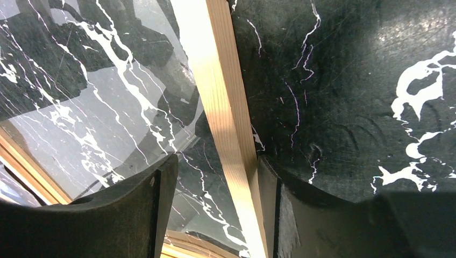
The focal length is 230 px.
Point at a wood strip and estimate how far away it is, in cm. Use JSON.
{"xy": [24, 165], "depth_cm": 30.3}
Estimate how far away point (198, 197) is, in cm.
21.1
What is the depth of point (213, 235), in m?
0.249
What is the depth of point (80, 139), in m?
0.224
